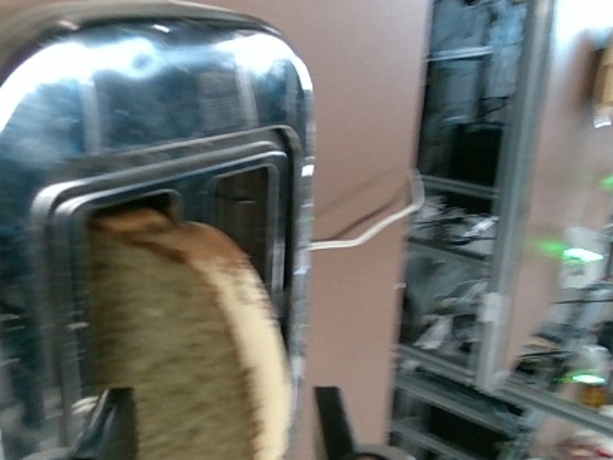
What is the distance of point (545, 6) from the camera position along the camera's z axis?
1.275 m

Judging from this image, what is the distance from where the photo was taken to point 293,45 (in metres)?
0.512

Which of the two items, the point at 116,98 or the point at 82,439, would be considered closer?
the point at 82,439

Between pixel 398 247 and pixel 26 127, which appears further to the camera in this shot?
pixel 398 247

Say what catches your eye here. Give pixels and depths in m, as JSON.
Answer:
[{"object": "toaster", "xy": [139, 127], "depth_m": 0.163}, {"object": "bread", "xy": [183, 381], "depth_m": 0.173}]

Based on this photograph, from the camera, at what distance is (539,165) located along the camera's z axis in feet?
4.831

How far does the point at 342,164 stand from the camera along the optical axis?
24.80 inches

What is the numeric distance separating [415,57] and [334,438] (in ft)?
2.145

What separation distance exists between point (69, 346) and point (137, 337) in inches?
0.80

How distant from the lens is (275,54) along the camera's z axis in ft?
0.689

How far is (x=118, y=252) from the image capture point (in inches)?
6.66

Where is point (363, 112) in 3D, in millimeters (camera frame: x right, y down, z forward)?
(63, -131, 642)

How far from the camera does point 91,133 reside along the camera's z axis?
5.90 inches

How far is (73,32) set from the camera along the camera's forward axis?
142 mm

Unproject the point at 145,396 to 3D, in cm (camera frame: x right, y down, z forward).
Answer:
(-5.1, 5.2, 17.8)

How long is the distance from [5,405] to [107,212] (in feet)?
0.198

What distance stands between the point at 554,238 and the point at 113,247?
72.74 inches

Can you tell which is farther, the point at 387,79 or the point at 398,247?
the point at 398,247
